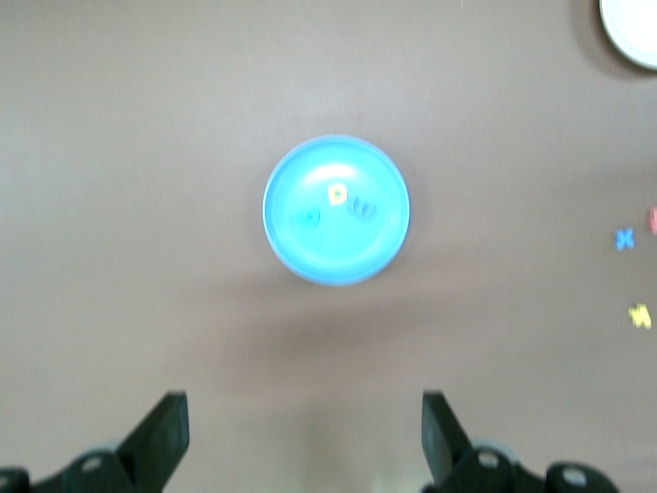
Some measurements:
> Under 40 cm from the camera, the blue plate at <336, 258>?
no
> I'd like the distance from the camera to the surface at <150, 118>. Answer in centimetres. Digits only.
53.8
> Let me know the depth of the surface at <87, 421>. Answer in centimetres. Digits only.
61.4
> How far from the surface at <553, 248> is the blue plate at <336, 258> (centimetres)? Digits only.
31.5
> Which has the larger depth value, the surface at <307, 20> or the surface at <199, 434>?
surface at <199, 434>
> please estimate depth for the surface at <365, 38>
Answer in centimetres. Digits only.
52.2
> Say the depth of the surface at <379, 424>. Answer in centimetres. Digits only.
61.8
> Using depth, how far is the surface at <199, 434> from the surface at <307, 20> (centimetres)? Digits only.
62.5
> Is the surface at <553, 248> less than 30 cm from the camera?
no
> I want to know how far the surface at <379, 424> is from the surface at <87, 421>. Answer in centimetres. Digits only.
45.4
